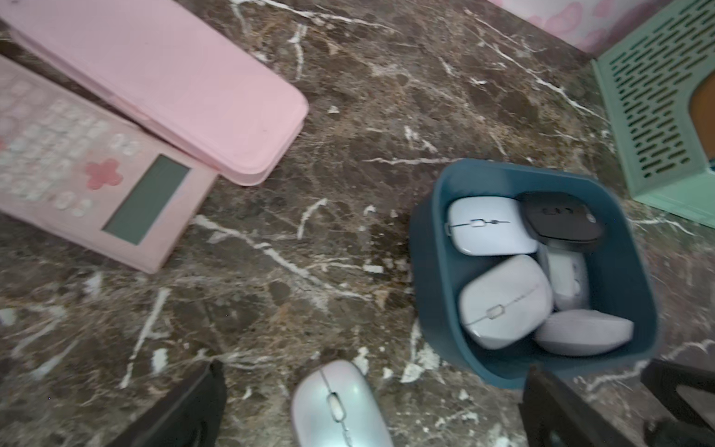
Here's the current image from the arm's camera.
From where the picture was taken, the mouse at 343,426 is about 21.0 cm away.
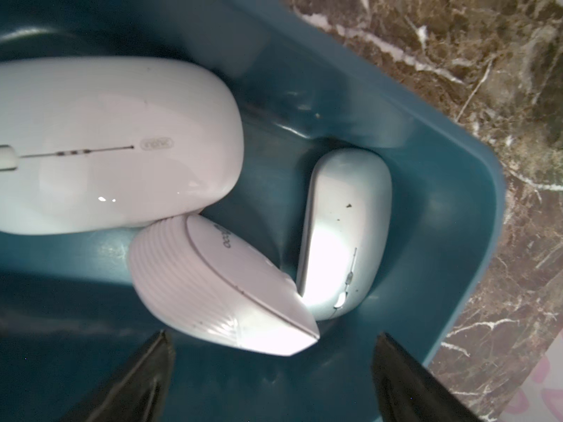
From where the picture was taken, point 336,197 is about 13.3 cm away.
